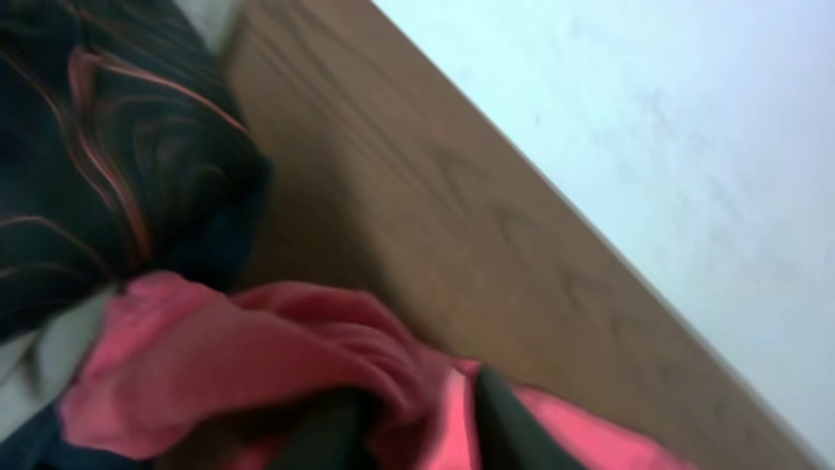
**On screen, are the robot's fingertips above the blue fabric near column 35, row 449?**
Yes.

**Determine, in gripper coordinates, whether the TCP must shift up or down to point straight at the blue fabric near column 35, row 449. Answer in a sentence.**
For pointing at the blue fabric near column 35, row 449, the required vertical shift in the gripper's frame is down.

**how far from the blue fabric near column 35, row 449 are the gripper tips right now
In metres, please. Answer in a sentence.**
Measured from the fingertips, the blue fabric near column 35, row 449 is 0.180 m away.

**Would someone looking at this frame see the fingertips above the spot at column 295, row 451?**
Yes.

